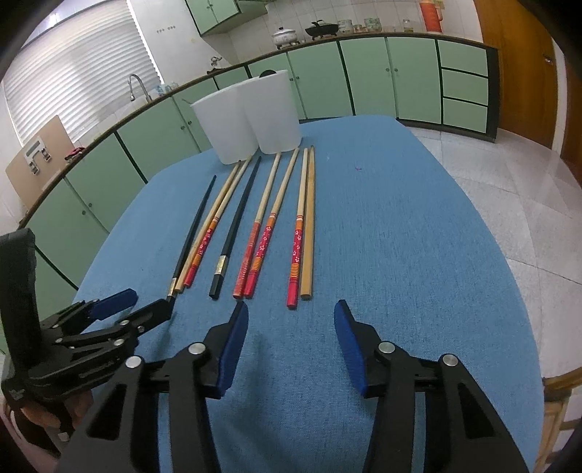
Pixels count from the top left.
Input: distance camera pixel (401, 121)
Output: 1383mm
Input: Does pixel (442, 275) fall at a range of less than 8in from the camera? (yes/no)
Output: yes
